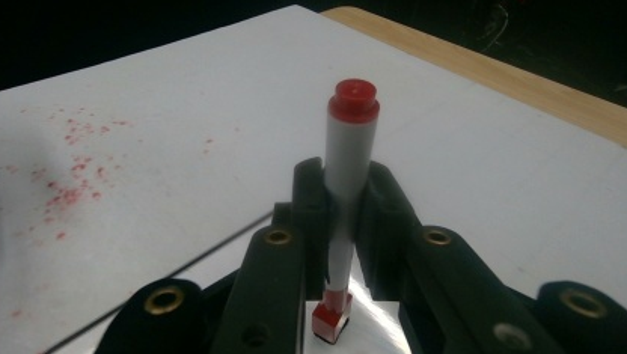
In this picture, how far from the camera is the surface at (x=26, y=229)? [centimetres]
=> 19.4
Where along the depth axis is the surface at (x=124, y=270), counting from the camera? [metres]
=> 0.174
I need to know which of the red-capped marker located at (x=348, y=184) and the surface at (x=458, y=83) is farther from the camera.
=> surface at (x=458, y=83)
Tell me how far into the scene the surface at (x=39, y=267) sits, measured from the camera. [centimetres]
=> 17.6
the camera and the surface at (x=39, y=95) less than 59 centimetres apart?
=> Yes
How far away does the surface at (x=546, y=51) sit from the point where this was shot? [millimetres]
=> 1494
